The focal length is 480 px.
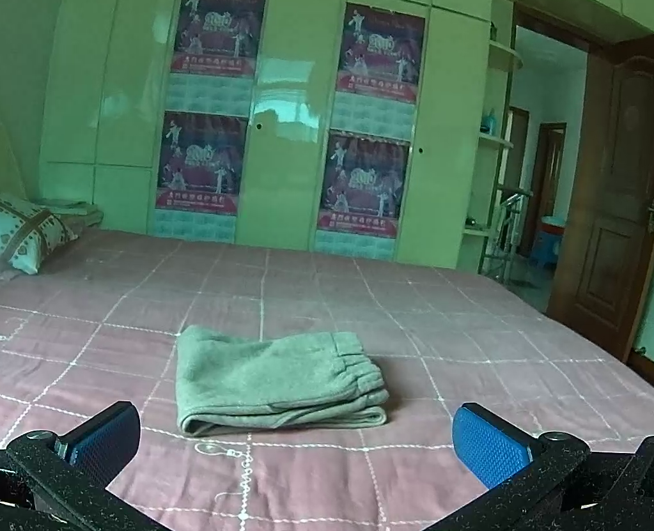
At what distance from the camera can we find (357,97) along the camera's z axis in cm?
211.6

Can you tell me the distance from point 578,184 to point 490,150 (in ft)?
3.120

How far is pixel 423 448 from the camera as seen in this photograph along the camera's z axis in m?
0.593

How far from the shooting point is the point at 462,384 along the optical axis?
0.802 m

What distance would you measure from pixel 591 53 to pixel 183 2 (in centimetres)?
274.7

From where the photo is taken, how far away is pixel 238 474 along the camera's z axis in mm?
491

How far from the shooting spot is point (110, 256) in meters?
1.284

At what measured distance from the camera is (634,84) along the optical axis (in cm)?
240.4

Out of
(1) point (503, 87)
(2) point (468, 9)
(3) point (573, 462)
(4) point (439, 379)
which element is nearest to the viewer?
(3) point (573, 462)

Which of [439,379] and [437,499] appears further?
[439,379]

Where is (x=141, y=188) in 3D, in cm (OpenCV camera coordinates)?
(-84.1, -35.9, 206.7)

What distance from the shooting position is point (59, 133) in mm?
1929

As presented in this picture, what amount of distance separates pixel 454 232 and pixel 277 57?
119.4 cm

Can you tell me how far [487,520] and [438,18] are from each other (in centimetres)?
240.8

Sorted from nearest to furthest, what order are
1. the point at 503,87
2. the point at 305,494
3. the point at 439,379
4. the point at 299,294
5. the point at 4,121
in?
the point at 305,494
the point at 439,379
the point at 299,294
the point at 4,121
the point at 503,87

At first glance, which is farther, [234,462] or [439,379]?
[439,379]

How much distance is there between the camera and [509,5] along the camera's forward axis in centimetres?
248.4

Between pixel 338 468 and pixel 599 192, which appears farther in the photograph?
pixel 599 192

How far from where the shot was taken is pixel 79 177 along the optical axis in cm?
199.9

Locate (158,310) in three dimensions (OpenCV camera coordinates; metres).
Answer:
(-0.338, 0.089, 0.923)

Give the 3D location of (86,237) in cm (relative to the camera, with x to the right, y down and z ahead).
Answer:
(-79.0, -10.2, 144.8)

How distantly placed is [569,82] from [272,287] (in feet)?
17.693

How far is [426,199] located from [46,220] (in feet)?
5.535
